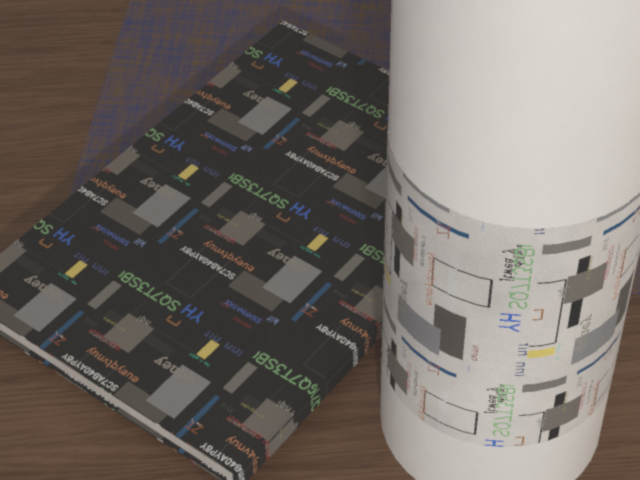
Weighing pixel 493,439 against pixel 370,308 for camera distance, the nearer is pixel 493,439.
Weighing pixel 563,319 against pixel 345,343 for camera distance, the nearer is pixel 563,319.
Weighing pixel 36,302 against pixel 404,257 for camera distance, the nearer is pixel 404,257.
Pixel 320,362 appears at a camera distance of 591 mm.
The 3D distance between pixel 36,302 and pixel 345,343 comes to 131 mm.
